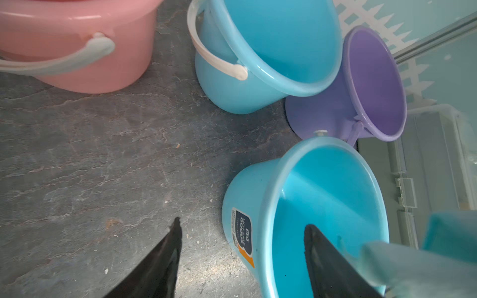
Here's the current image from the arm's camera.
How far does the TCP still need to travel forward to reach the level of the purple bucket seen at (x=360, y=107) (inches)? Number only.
7.9
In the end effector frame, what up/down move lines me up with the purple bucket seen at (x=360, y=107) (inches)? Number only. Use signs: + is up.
+0.7
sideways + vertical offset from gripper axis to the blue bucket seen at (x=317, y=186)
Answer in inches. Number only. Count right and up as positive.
(+5.5, -4.5)
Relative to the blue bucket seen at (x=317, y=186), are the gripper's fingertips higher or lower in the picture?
lower
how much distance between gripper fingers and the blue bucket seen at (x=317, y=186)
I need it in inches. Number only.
10.0
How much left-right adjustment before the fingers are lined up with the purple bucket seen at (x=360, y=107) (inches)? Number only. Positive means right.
+7.5
